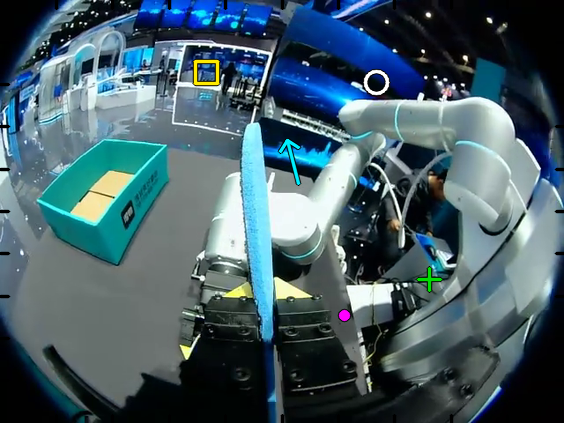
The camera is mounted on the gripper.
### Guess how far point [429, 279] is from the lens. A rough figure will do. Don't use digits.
sixty-nine centimetres

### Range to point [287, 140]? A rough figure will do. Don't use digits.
two hundred thirteen centimetres

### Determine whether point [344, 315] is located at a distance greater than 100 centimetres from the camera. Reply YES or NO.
NO

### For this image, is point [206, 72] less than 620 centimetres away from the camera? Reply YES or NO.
YES

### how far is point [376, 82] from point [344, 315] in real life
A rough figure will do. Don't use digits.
two hundred thirty-five centimetres

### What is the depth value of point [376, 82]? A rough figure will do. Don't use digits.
one hundred fifty-seven centimetres

